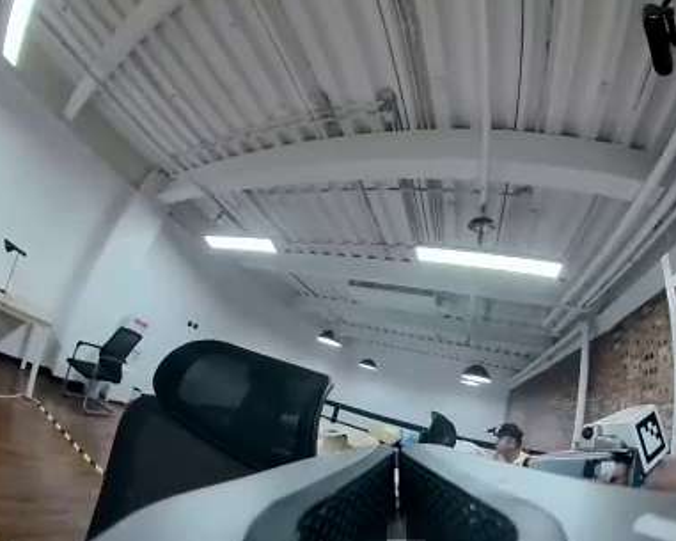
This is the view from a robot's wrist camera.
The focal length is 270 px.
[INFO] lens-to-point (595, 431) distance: 224 mm
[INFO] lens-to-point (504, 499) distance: 40 mm
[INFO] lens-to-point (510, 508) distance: 36 mm
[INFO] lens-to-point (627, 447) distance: 166 mm
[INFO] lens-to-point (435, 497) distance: 58 mm
